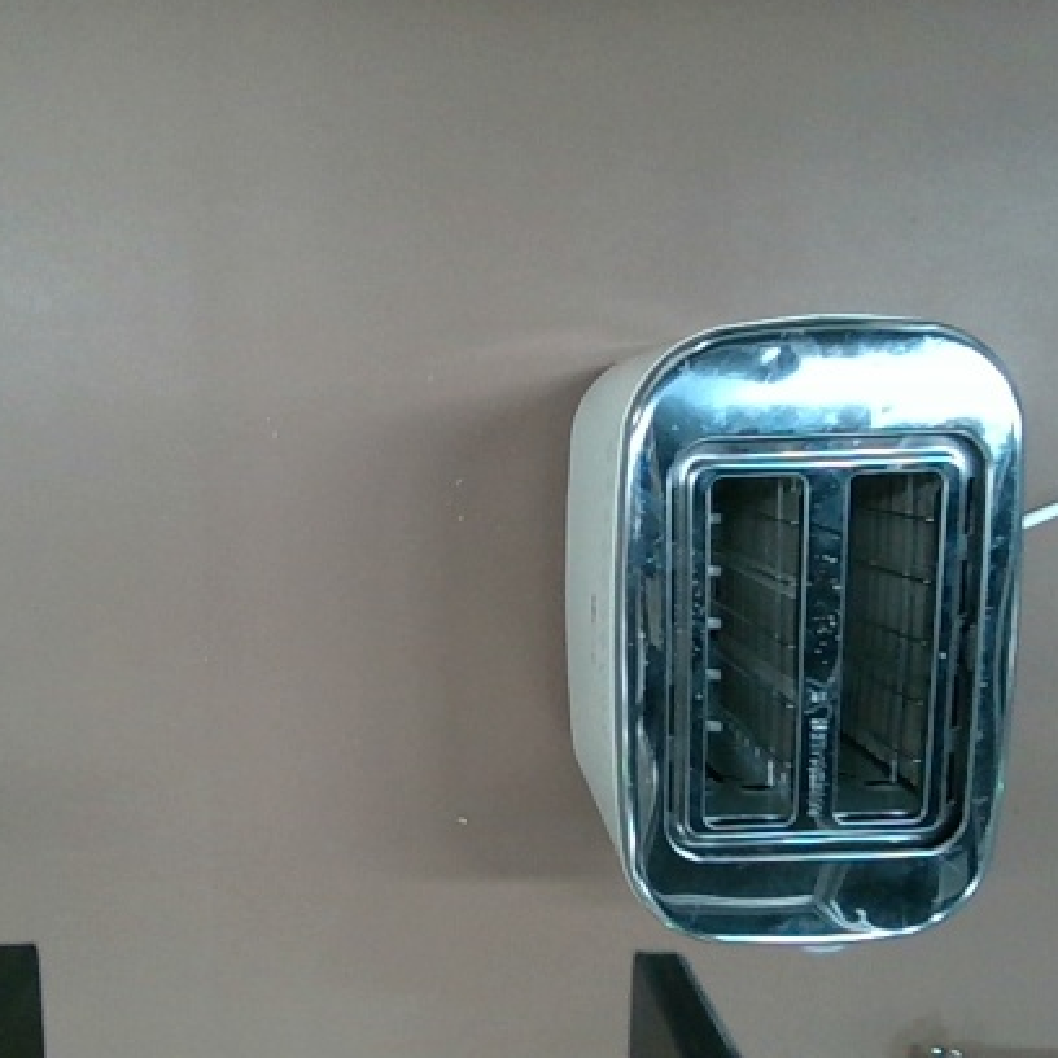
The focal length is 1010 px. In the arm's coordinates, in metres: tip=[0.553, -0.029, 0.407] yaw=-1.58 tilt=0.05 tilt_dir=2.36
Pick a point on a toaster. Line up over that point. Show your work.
Toaster: pixel (820, 631)
Going straight down, the gripper lands at: (410, 603)
Error right in the picture ≈ 0.166 m
Error up in the picture ≈ 0.013 m, after correcting for the viewing angle (in raw pixels, the point is below the landing spot)
Picture right, in the arm's axes = (cos(yaw), sin(yaw)) = (cos(-1.58), sin(-1.58)) = (-0.009, -1.000)
Picture up, in the arm's axes = (-sin(yaw), cos(yaw)) = (1.000, -0.009)
Move = error right × picture right + error up × picture up = 0.166 × (-0.009, -1.000) + 0.013 × (1.000, -0.009) = (0.012, -0.166) m
New position = tip + move = (0.553, -0.029) + (0.012, -0.166) = (0.565, -0.195) m
Length of the move = √(0.012² + (-0.166)²) = 0.166 m
Lined up already (within 0.02 m)? 0.166 ≥ 0.02, so no
